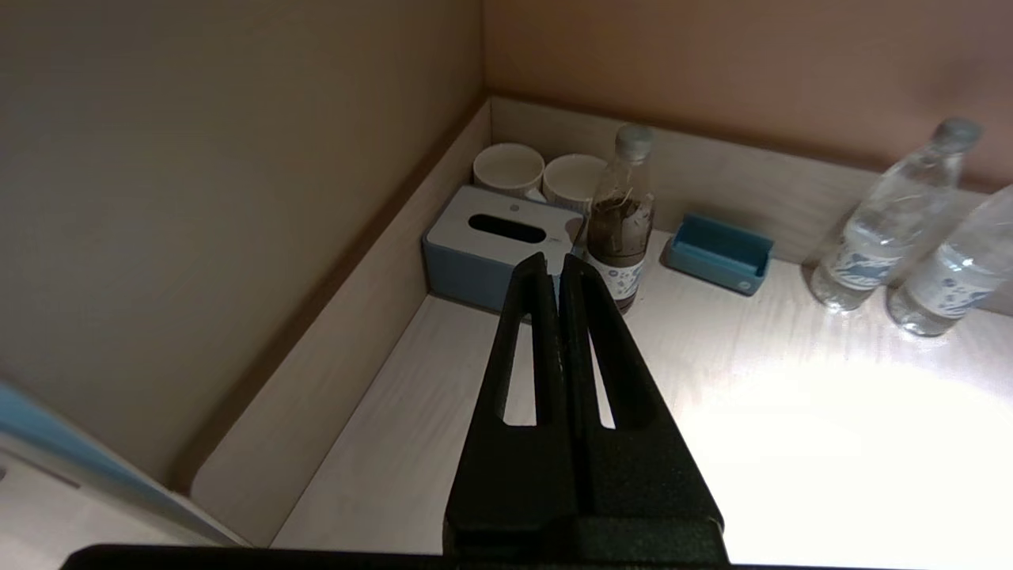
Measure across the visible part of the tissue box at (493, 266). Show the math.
Actual span ≈ 13.1 cm
Edges: (483, 307), (512, 197)
Span in pixels = √((512 - 483)² + (307 - 197)²) = 114 px
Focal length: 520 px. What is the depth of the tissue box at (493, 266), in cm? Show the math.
Distance = focal length × actual span / span in pixels = 520 × 13.1 / 114 = 59.8 cm
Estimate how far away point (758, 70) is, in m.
0.527
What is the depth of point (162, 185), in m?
0.271
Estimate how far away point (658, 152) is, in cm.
61.3
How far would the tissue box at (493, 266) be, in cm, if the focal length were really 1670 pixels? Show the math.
Distance = focal length × actual span / span in pixels = 1670 × 13.1 / 114 = 191.9 cm
